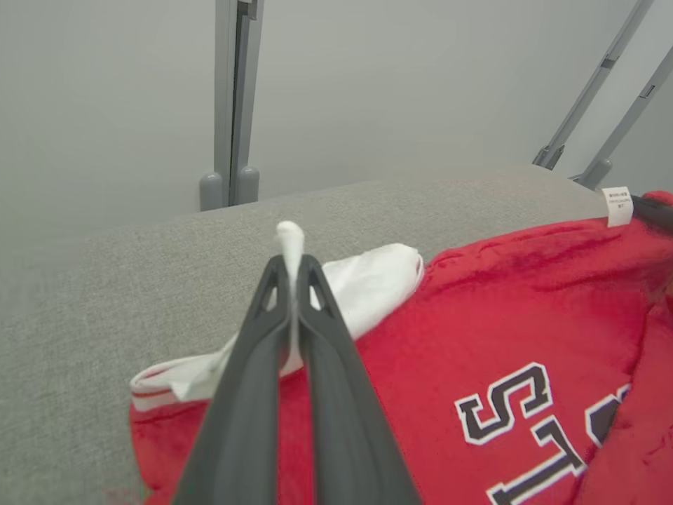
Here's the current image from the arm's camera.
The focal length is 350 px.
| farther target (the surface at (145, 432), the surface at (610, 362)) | The surface at (610, 362). |
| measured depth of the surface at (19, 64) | 13 in. |
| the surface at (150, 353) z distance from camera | 7 in. |
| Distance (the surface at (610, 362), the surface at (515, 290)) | 3 in. |
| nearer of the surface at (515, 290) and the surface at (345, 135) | The surface at (515, 290). |
